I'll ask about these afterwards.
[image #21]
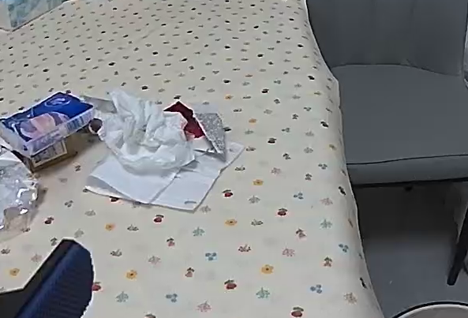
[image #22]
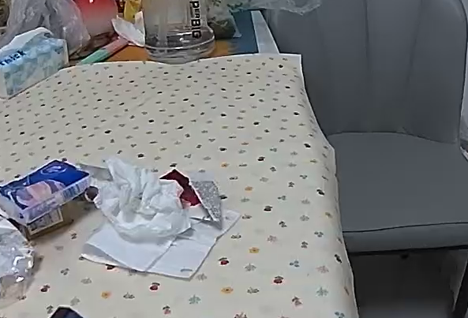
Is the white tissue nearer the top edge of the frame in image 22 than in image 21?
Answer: no
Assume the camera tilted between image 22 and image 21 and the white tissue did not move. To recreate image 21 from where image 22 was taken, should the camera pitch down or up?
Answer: down
